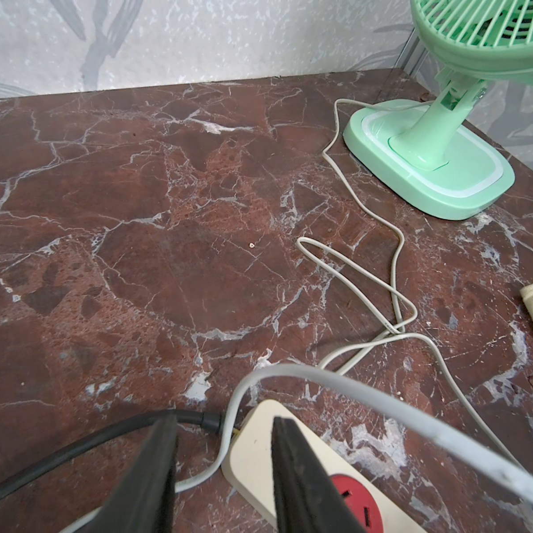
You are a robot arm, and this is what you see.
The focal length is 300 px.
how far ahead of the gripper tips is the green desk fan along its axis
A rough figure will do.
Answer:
22 cm
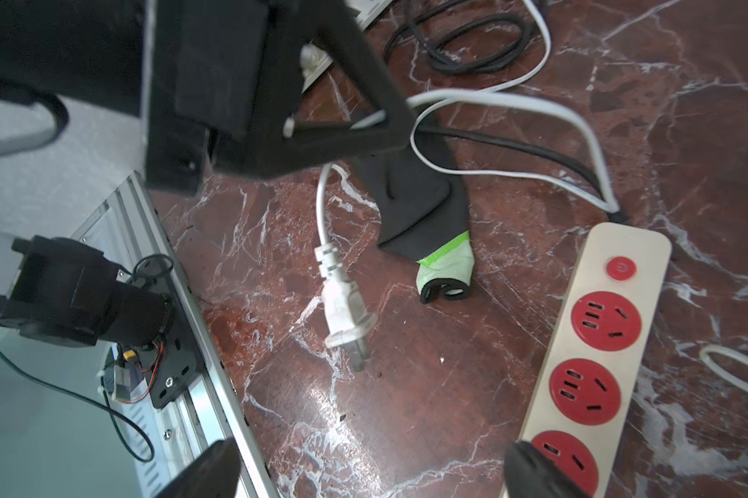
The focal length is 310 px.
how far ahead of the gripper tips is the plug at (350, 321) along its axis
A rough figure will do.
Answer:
5 cm
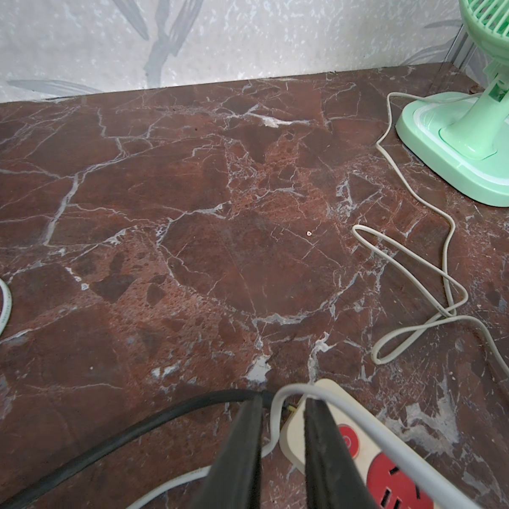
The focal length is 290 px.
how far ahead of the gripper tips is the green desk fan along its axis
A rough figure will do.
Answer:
32 cm
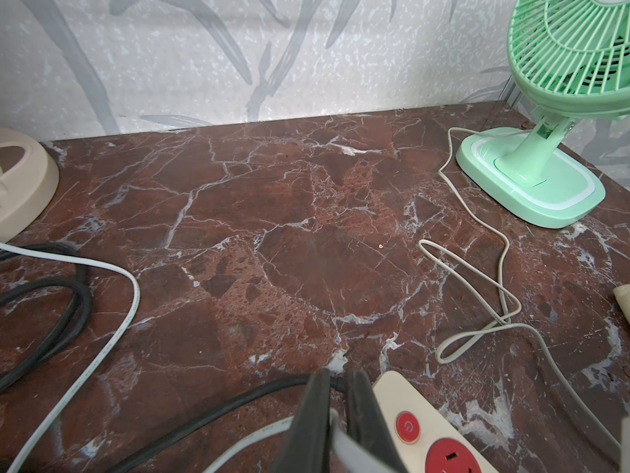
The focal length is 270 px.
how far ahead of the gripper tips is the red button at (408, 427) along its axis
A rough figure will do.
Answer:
4 cm
